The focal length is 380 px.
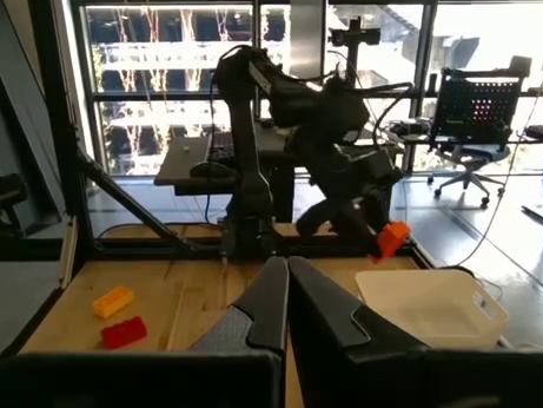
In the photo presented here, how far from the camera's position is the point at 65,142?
2.310 ft

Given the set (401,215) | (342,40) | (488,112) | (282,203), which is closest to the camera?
(282,203)

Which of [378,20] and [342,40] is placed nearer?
[342,40]

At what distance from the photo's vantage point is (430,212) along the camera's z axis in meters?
3.349

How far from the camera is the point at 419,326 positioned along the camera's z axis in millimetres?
643

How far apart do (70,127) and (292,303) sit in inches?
28.96

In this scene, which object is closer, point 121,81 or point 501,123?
point 501,123

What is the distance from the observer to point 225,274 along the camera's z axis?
2.574 ft

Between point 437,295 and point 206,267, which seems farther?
point 206,267

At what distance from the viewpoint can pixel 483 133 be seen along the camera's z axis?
7.957 feet

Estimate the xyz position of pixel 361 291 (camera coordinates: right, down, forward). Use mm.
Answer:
(146, 144, 630)

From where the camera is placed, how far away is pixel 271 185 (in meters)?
1.229

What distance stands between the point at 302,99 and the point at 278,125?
0.055 meters

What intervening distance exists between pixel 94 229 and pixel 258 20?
9.770 feet

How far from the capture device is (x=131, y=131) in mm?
3511

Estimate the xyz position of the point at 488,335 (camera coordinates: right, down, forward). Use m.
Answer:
(0.309, 0.188, 0.556)

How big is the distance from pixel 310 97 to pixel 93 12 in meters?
3.391

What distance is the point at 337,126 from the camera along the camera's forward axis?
0.523 metres

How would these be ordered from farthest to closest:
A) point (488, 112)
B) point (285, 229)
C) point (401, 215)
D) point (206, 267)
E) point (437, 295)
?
point (401, 215) > point (488, 112) > point (285, 229) > point (206, 267) > point (437, 295)

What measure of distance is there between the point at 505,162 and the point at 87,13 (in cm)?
412.2

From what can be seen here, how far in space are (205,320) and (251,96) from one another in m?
0.421

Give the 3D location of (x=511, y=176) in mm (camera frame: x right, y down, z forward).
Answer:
(2445, -281, 3993)

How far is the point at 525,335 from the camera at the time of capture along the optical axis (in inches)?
76.85
